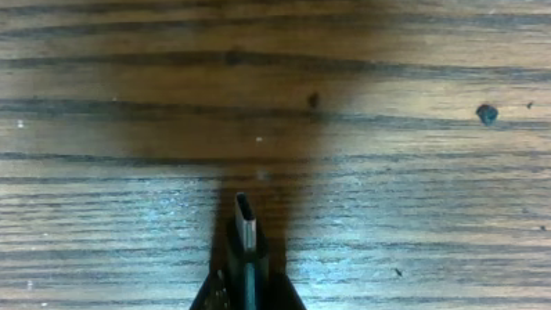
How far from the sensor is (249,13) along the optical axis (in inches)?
2.64

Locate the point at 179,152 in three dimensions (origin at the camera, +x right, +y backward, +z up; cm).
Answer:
(-1.7, -8.0, 0.0)

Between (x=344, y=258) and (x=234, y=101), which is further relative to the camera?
(x=344, y=258)

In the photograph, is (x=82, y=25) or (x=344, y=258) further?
(x=344, y=258)

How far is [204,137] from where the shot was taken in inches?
3.11

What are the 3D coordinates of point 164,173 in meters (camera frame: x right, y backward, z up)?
(-0.021, -0.083, -0.003)

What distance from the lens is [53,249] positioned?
9.2 cm

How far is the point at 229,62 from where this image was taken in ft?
0.234

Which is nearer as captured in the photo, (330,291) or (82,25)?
(82,25)

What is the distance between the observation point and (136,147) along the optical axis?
79 mm

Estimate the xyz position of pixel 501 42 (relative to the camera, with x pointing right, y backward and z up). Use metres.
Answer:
(0.036, -0.071, 0.018)

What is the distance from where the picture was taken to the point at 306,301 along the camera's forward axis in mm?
103

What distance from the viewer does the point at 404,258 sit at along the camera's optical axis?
0.096m

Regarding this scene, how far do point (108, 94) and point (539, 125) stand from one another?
7.4 cm

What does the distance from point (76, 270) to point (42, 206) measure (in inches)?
0.70

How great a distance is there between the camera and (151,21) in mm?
67

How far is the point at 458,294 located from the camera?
10.3cm

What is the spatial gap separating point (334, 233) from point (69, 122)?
0.178 ft

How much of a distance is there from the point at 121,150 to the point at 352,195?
4.4 centimetres
